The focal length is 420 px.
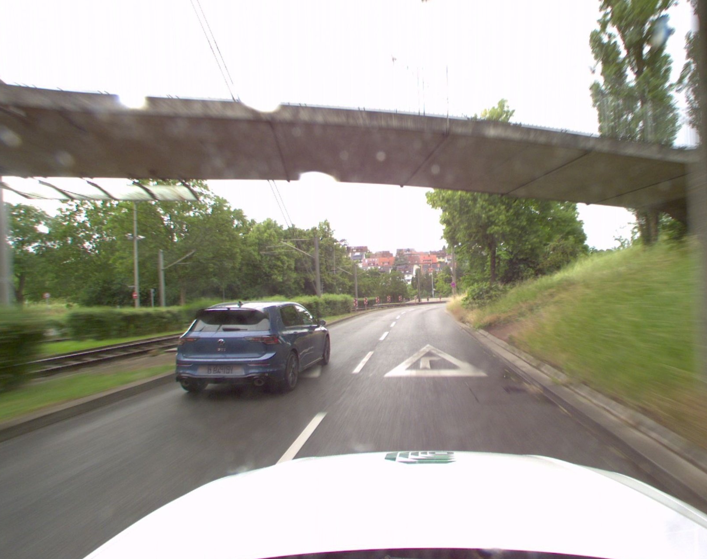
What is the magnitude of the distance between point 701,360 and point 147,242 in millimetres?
50307

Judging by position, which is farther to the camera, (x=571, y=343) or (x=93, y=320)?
(x=93, y=320)

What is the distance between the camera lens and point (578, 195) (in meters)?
14.2

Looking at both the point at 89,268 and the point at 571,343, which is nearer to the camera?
the point at 571,343

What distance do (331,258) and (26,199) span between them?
59562mm

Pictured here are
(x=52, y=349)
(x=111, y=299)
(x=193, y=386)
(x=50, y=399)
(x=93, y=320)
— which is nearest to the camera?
(x=193, y=386)

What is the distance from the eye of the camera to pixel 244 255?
54.7 m

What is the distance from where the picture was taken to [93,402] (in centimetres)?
648

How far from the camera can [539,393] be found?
6037 mm

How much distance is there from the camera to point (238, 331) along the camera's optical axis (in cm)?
606

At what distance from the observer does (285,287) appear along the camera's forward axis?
67.2m

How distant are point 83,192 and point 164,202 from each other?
2.16 metres

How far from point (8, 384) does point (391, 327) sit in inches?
573

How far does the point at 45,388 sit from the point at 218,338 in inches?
164

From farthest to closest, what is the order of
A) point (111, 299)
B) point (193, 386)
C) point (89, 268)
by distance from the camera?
point (89, 268)
point (111, 299)
point (193, 386)

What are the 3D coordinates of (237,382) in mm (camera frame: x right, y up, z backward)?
(-1484, -1345, -5848)

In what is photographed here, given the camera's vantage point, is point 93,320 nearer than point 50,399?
No

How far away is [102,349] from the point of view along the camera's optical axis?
53.4 ft

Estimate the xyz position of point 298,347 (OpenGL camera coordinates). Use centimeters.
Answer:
(-87, -113, -727)

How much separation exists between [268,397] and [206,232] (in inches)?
1820

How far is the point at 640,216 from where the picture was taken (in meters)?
21.1

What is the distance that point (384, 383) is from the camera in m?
7.38

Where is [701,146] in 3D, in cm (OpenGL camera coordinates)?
(327, 124, -358)
